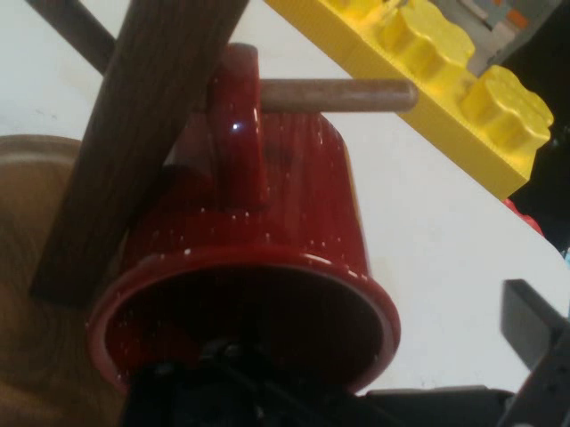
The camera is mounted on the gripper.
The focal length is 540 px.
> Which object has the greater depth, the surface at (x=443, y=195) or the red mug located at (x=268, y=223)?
The surface at (x=443, y=195)
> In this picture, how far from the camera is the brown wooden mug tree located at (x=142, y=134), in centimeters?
14.9 centimeters
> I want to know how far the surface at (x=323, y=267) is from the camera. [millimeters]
144 millimeters
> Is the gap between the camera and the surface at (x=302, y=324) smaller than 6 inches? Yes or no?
No
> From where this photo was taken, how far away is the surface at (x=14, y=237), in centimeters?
22.7 centimeters
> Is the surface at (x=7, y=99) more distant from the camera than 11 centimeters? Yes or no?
Yes
